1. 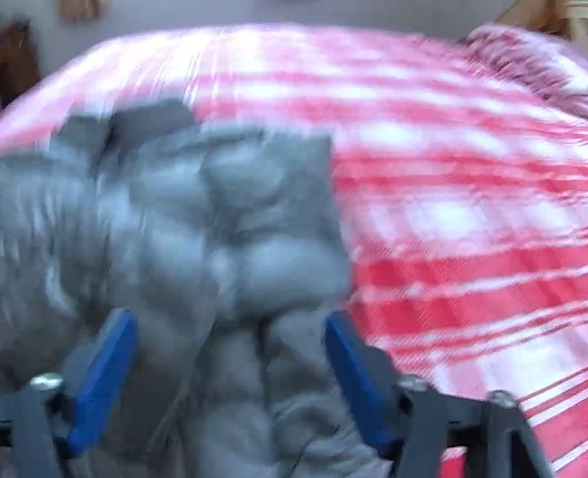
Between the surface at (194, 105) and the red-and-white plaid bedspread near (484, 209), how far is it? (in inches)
Approximately 16.7 in.
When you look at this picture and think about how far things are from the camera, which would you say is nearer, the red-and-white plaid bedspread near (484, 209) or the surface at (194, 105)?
The red-and-white plaid bedspread near (484, 209) is the nearer one.
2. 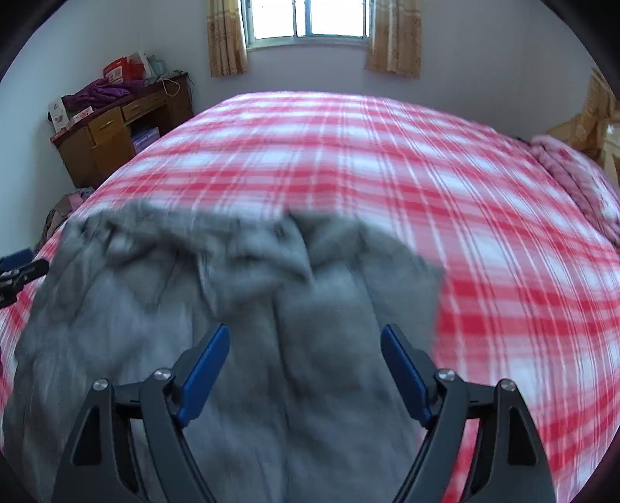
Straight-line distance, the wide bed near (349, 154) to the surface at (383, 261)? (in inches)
Around 11.0 in, point to point.
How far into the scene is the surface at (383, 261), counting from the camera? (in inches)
Maybe 7.7 in.
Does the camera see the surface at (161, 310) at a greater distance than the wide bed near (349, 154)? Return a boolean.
False
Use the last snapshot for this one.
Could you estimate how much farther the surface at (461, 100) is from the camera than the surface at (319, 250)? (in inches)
By about 36.9 in.
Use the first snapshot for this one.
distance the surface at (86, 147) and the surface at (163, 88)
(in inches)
They're about 10.6 in apart.
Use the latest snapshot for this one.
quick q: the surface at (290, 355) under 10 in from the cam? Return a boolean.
True
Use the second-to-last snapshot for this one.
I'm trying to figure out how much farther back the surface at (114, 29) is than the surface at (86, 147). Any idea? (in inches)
I'd say 48.0 in.
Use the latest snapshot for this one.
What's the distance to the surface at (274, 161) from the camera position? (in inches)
Roughly 15.2 in.
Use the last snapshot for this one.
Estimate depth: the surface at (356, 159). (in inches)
Close to 14.9 in.
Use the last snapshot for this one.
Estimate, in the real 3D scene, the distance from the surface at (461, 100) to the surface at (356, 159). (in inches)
Close to 66.7 in.
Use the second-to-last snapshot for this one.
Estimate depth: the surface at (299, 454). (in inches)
Its depth is about 5.5 in.
